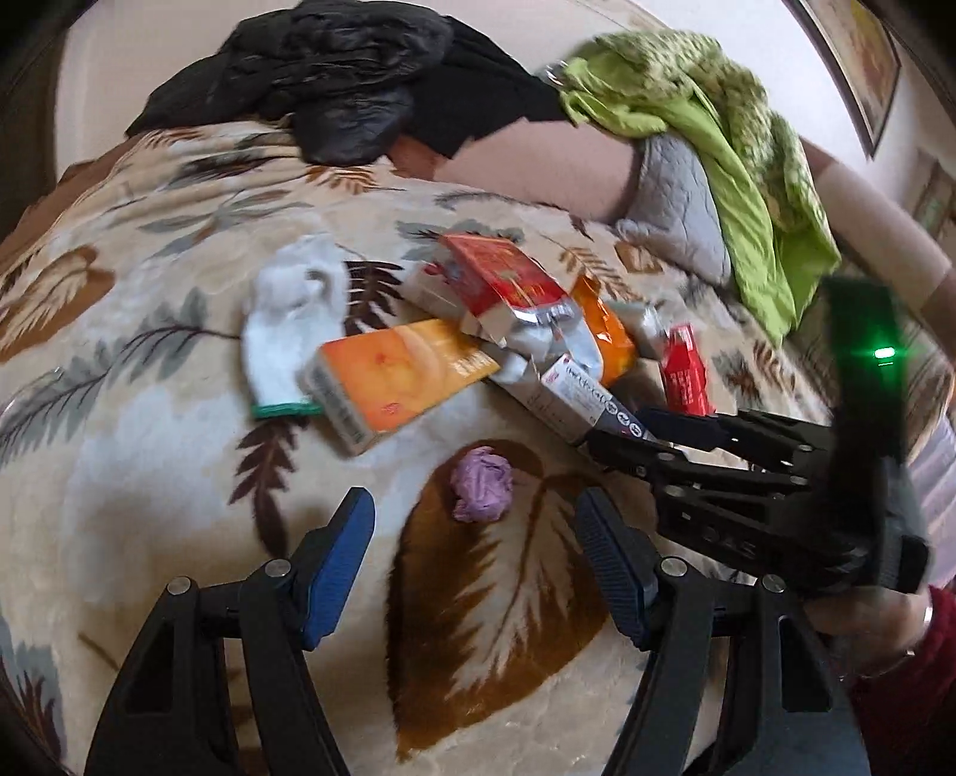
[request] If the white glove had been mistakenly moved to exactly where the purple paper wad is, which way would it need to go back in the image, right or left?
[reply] left
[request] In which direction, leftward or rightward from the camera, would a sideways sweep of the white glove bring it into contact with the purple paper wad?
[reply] rightward
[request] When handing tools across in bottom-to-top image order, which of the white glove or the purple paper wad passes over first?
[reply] the purple paper wad
